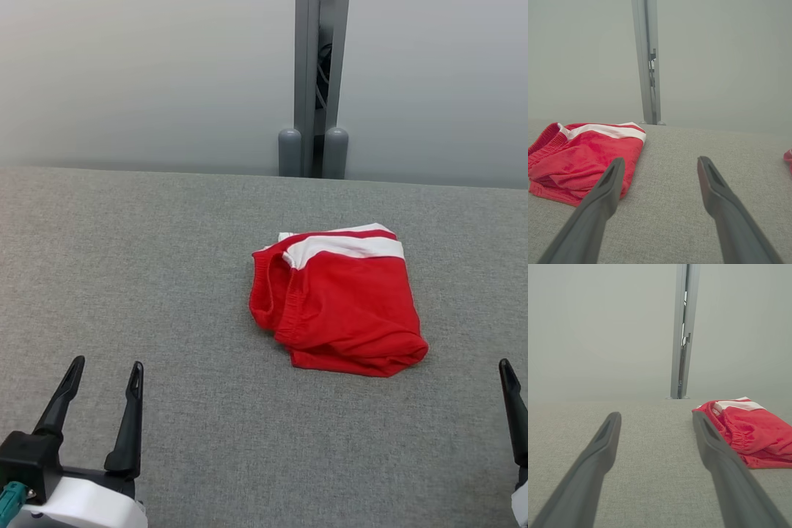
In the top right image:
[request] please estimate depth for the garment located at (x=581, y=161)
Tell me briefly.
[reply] The garment located at (x=581, y=161) sits 24.4 cm from the camera.
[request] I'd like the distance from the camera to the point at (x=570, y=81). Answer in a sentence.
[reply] The distance between the camera and the point at (x=570, y=81) comes out to 72.0 cm.
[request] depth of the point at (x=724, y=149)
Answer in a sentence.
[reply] The camera is separated from the point at (x=724, y=149) by 31.0 cm.
